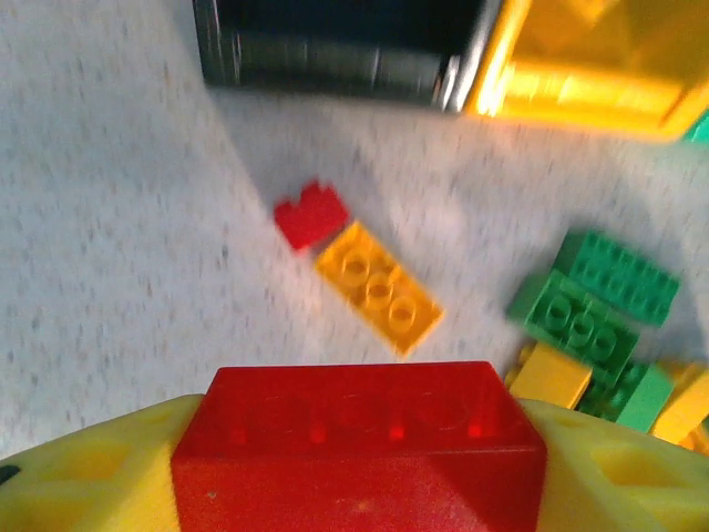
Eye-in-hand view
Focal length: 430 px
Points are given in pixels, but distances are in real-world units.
How distant is the point at (592, 123) from the point at (390, 419)?
Answer:
~20.7 cm
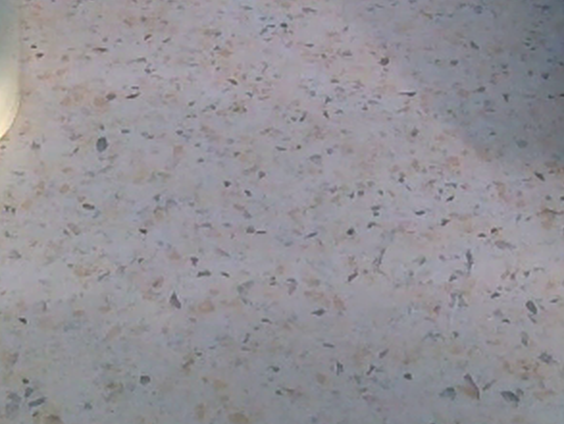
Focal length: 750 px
How distant is the point at (299, 359) from the point at (422, 409)?
Answer:
~3.1 cm
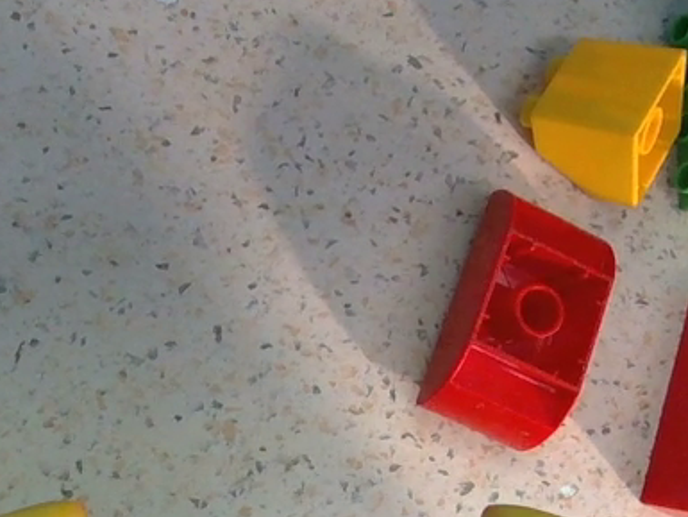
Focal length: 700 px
How distant is the point at (227, 356) from the point at (413, 204)?
Answer:
~6.7 cm
